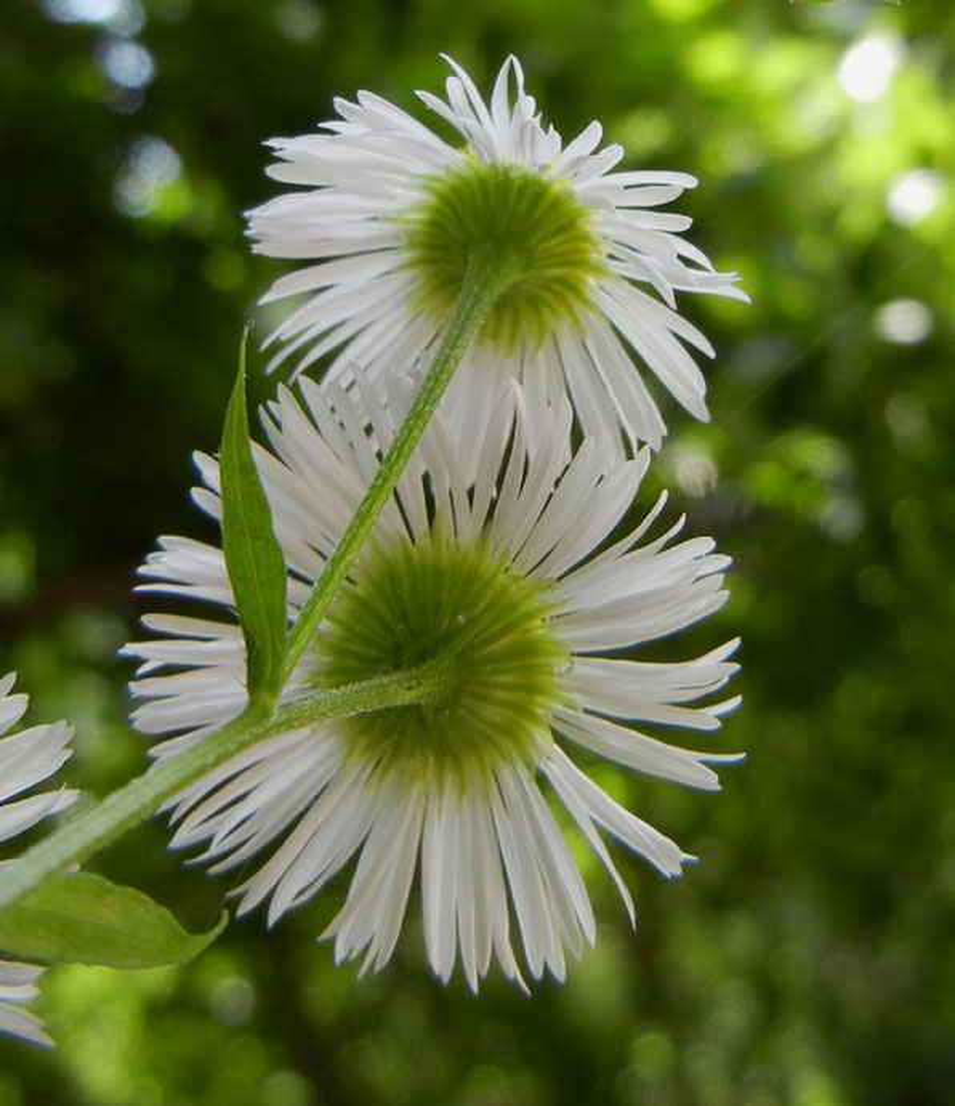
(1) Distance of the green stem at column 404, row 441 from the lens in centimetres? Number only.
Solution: 6.6
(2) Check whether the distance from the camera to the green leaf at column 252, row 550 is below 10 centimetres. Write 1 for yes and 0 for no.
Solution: 1
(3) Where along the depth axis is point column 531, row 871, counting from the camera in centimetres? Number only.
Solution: 7.7
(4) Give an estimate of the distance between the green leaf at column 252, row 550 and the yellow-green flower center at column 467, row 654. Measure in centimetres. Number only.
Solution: 1.7
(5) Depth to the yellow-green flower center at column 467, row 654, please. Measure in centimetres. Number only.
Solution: 8.1
